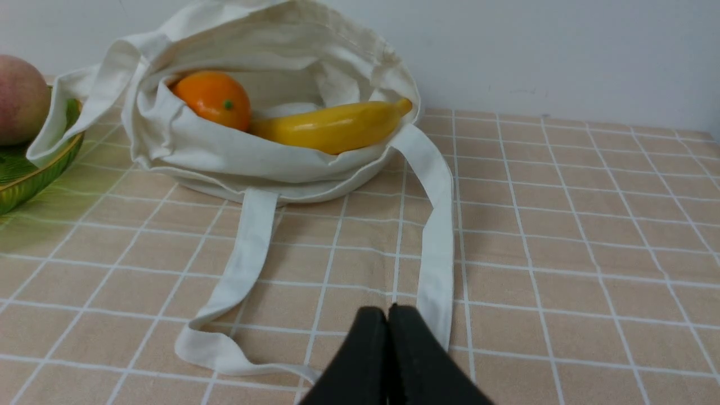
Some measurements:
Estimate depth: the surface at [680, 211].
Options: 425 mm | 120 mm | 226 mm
425 mm
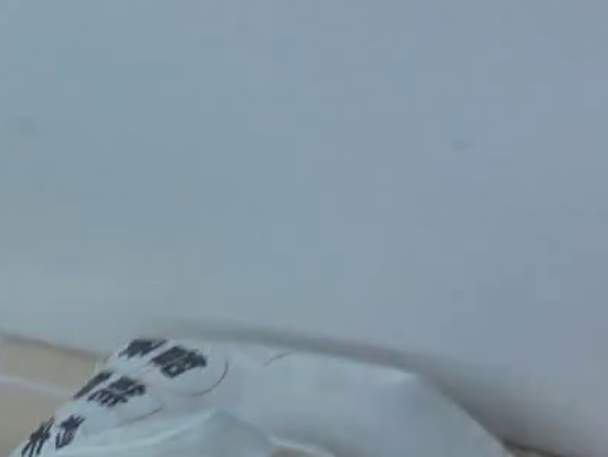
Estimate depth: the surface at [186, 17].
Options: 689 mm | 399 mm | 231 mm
399 mm
